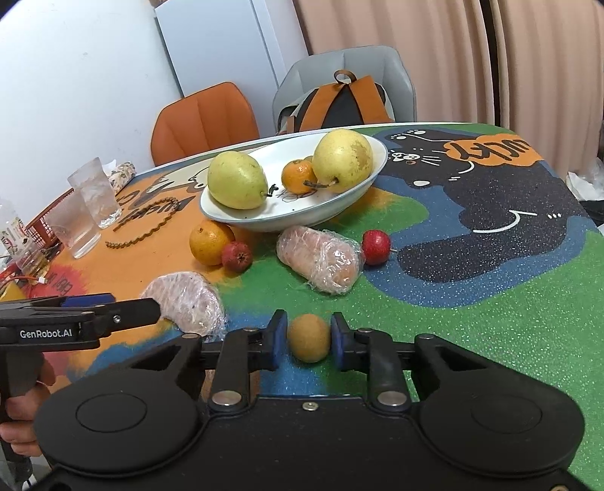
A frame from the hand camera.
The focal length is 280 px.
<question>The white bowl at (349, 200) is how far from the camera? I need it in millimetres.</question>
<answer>Maybe 229 millimetres.</answer>
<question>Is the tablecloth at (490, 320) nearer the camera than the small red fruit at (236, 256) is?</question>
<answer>yes</answer>
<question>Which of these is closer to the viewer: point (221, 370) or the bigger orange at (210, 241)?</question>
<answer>Point (221, 370), I think.</answer>
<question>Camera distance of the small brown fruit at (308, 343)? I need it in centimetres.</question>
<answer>Close to 13.1 centimetres.</answer>
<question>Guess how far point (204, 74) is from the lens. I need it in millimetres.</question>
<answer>About 1036 millimetres from the camera.</answer>
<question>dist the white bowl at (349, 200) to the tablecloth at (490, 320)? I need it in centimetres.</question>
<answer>roughly 14.4 centimetres</answer>
